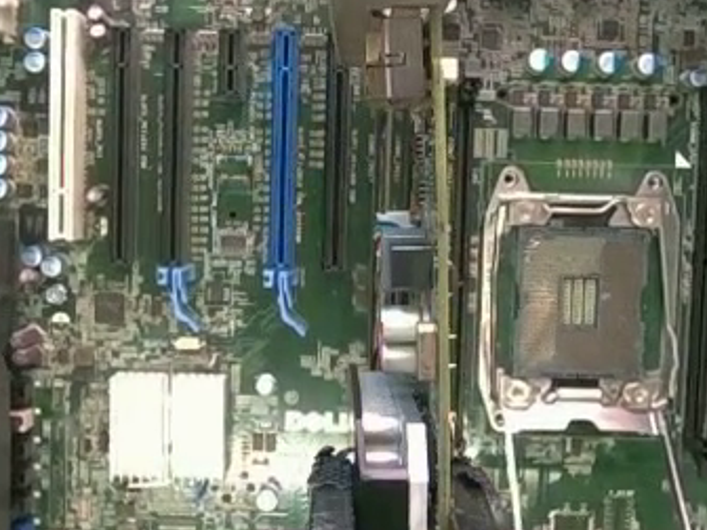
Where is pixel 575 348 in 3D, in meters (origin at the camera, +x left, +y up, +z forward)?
(-0.086, -0.032, 0.322)

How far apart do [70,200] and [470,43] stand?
16.1cm

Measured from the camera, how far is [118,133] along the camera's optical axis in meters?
0.313

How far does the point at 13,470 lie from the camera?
32.6cm

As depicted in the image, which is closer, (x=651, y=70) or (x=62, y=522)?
(x=651, y=70)

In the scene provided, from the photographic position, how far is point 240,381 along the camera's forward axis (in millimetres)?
324

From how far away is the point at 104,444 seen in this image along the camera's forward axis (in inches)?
12.85

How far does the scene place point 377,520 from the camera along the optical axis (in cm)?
13.0

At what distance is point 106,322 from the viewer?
1.052ft

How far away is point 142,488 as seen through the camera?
32.7cm

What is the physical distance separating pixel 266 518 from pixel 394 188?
13.9 cm

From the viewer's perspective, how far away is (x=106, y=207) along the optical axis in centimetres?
31.6

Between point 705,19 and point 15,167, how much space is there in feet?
0.885

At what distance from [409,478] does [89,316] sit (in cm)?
22.1

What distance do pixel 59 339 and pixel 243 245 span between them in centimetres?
8.0

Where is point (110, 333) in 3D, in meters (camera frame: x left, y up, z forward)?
(0.094, -0.026, 0.322)

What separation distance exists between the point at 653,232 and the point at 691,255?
18mm

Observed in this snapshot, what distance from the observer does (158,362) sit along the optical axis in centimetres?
32.3

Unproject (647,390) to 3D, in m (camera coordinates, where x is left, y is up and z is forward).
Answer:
(-0.114, -0.048, 0.322)

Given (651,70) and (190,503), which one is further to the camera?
(190,503)
